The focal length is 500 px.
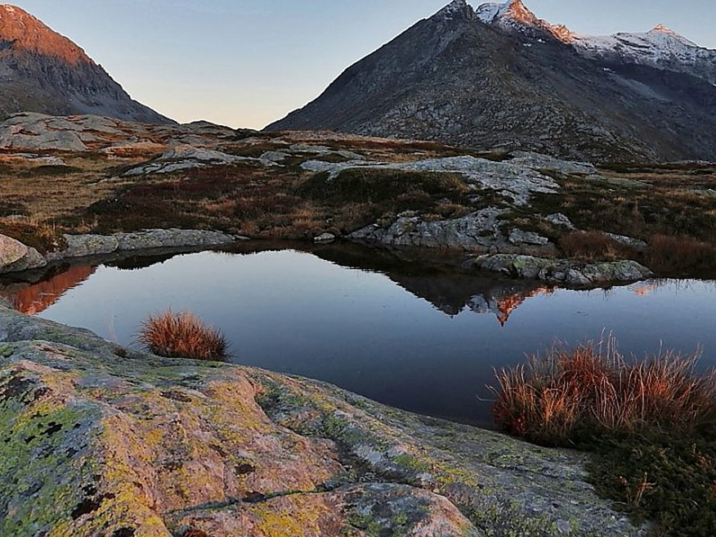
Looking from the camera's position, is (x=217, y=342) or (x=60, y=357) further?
(x=217, y=342)

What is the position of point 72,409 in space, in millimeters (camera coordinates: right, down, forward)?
(-2752, 1353, 4721)

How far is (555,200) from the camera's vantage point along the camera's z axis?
3770 cm

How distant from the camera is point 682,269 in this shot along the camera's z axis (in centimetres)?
2715

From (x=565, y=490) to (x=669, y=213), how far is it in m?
34.4

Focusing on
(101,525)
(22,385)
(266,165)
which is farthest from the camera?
(266,165)

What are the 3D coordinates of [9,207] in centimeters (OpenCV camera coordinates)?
(-2507, -441, 3465)

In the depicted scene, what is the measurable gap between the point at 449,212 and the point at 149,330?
25013 millimetres

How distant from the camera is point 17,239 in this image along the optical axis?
25.0 meters

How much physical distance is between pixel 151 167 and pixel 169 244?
35.0m

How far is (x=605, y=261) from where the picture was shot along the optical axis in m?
26.5

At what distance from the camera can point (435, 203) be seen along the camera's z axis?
37.5 m

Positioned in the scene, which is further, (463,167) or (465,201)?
(463,167)

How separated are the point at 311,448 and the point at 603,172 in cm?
8207

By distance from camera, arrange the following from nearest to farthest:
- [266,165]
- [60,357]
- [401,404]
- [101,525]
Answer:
[101,525], [60,357], [401,404], [266,165]

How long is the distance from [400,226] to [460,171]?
45.8 ft

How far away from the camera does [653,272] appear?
26.4 m

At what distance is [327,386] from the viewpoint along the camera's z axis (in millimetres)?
10422

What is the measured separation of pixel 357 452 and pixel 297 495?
1637 mm

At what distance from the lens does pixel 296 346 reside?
1588 centimetres

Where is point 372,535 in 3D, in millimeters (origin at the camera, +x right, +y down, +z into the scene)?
(127, 2511, 4824)

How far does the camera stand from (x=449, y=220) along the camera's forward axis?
3425 cm

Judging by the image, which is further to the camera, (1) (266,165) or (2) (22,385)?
(1) (266,165)
